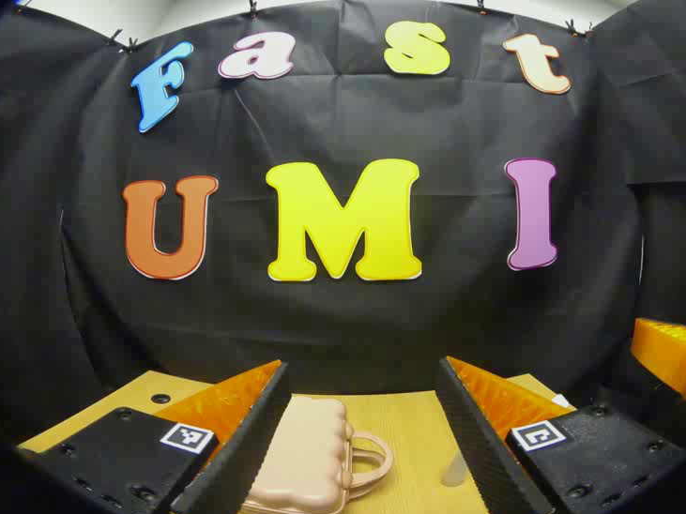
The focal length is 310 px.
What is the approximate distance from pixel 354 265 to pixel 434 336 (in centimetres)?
27.5

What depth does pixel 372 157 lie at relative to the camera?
638 mm

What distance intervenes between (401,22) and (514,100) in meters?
0.42

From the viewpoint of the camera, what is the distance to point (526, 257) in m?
0.63

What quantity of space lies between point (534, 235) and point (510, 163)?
214mm

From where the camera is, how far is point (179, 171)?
0.66 meters

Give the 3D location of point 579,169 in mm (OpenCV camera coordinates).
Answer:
(623, -254, 568)

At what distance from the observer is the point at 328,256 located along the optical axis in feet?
2.17

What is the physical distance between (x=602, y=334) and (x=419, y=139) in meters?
0.79

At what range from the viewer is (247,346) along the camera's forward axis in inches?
27.22

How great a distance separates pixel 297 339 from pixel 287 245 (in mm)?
254

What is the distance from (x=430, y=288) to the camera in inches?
25.86

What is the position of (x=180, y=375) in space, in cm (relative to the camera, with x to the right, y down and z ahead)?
(-48.1, 40.0, 71.3)

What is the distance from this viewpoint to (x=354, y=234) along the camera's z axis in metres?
0.66

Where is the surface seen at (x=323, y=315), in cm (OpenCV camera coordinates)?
(-4.7, 15.4, 67.4)

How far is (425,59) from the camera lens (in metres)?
0.59

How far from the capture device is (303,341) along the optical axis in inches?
26.87

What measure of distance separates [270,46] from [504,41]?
0.70m
